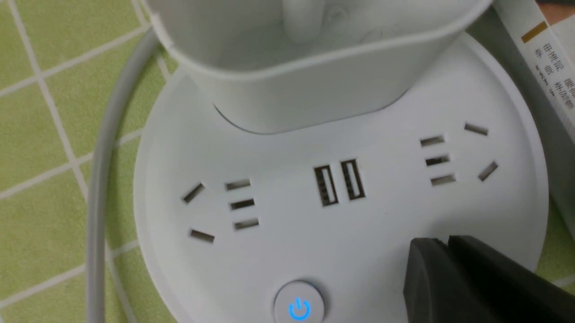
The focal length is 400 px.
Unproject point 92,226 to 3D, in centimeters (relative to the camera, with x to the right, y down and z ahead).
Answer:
(-7.3, 2.2, 15.2)

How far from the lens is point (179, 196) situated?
12.8cm

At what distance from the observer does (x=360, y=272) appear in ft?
0.406

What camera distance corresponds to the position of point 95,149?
15.8cm

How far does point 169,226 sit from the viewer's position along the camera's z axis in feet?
0.418

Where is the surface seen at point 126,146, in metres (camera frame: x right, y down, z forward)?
(-0.064, -0.008, 0.159)

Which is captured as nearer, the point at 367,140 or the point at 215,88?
the point at 215,88

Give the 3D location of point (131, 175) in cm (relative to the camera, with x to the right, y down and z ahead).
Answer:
(-6.1, 0.4, 15.8)

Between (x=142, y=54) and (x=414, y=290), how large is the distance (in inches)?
5.12

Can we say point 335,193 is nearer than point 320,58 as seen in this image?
No

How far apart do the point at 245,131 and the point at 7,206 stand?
10.4cm

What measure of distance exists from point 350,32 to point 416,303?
0.087m

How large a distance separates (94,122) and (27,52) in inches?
1.61

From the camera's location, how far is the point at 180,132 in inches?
5.12

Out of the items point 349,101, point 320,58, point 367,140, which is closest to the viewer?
point 320,58

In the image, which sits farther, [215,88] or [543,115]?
[543,115]

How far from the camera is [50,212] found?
0.158 m

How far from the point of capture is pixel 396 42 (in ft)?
0.244

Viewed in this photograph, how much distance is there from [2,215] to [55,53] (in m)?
0.067

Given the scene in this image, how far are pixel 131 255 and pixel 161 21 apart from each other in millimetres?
104

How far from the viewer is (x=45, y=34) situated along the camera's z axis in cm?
16.5

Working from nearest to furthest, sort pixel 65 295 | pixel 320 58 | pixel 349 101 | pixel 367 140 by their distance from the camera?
pixel 320 58, pixel 349 101, pixel 367 140, pixel 65 295

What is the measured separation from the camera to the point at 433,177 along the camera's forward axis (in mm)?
127
